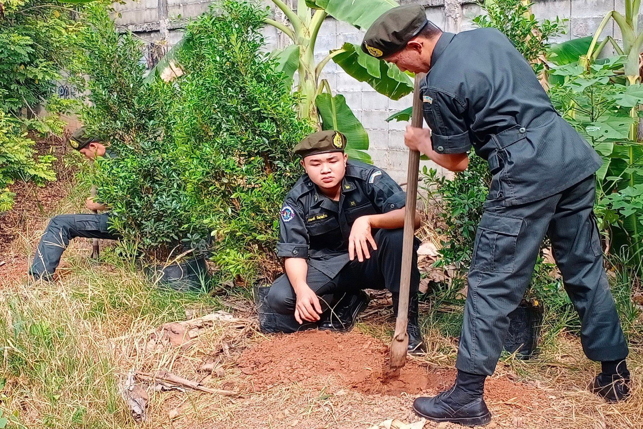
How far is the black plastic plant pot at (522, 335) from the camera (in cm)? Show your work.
Endpoints: (528, 304), (517, 358)
True size ≈ 31.3 cm
Size in the image = √((528 - 517)² + (358 - 304)²) = 55 px
Focal length ≈ 650 px
Distance from the camera = focal length · true size / size in the image = 650 · 31.3 / 55 = 369.9 cm
